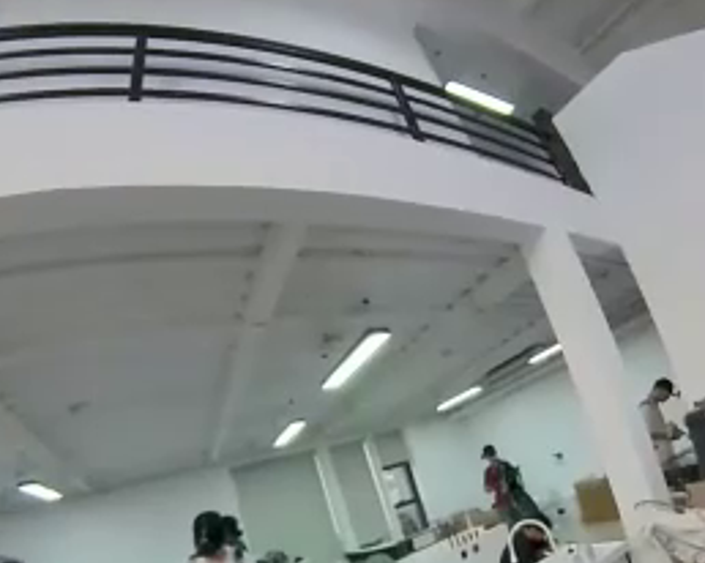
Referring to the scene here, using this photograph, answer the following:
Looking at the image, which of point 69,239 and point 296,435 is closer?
point 69,239

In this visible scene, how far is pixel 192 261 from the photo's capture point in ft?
7.426

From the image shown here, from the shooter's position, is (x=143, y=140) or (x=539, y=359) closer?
(x=143, y=140)

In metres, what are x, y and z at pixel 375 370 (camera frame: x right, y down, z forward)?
(0.256, 1.008, 4.703)

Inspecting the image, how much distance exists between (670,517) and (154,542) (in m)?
5.692

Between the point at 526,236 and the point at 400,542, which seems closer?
the point at 526,236

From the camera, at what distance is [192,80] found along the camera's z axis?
210.7cm

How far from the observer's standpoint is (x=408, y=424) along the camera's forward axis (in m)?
5.198

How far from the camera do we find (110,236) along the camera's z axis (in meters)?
1.922

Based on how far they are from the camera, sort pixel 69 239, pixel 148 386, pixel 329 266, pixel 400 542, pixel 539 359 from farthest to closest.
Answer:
pixel 539 359, pixel 400 542, pixel 148 386, pixel 329 266, pixel 69 239

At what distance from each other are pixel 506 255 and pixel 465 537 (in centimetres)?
330.3

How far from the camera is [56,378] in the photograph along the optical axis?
105.71 inches

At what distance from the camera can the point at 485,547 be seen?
4007mm

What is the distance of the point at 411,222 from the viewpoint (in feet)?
6.854

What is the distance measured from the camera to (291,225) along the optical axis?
202.5 cm

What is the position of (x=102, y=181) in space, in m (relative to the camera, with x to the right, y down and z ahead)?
(-0.842, -0.371, 1.395)

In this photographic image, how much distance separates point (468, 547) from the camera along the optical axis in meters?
3.948

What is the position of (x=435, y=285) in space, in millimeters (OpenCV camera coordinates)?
(672, 19, 3377)

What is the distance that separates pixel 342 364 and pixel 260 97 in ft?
6.978

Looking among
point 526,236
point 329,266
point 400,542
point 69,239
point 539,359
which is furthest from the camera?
point 539,359

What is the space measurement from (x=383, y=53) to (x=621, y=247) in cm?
235.3

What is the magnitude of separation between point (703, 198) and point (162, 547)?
6.664m

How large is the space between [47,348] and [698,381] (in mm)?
4248
